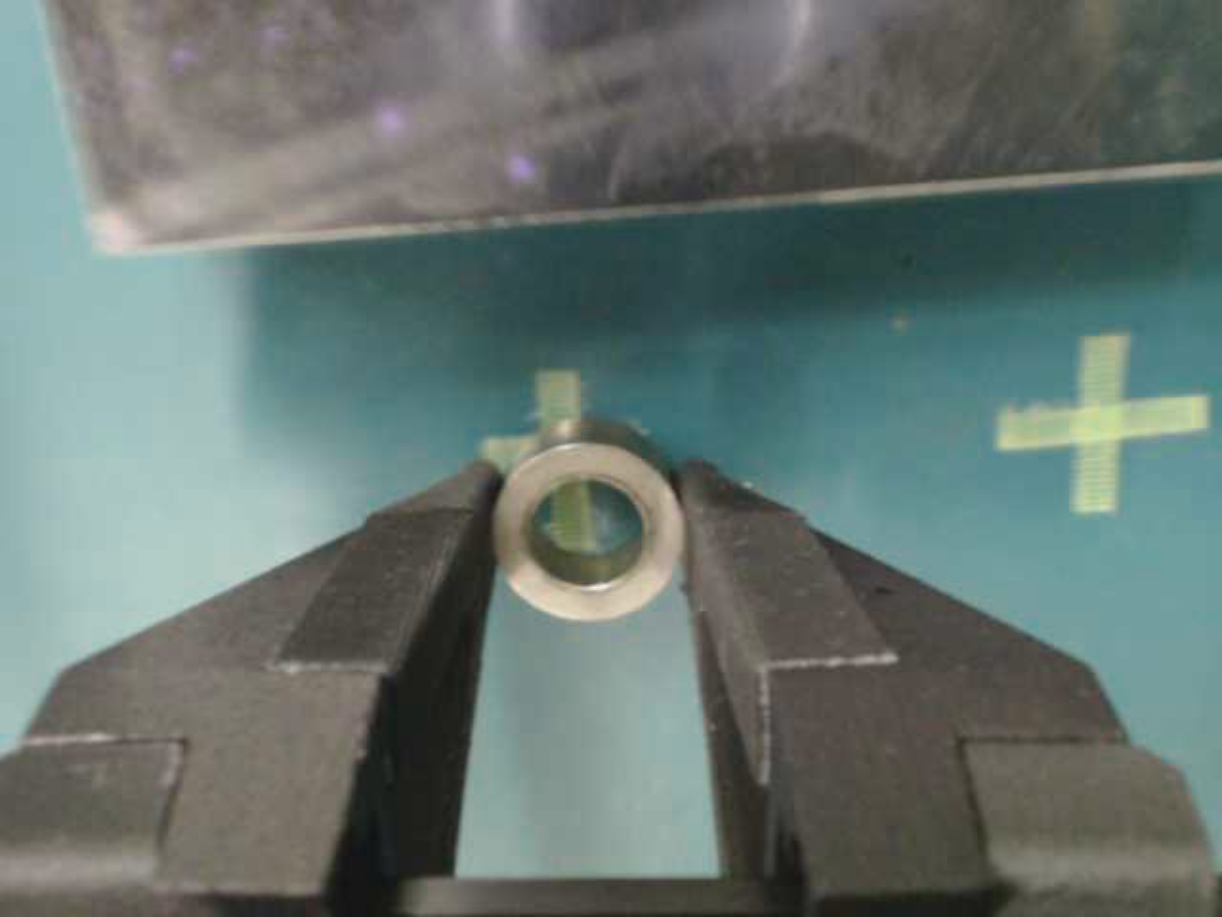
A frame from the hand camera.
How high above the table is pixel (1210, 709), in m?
0.000 m

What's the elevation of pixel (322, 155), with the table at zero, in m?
0.025 m

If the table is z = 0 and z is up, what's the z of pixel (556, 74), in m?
0.025 m

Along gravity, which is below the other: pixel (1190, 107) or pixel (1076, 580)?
pixel (1076, 580)

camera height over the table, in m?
0.156 m

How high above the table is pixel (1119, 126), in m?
0.025 m

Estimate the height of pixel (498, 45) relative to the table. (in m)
0.025 m

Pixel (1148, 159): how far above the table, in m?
0.025 m

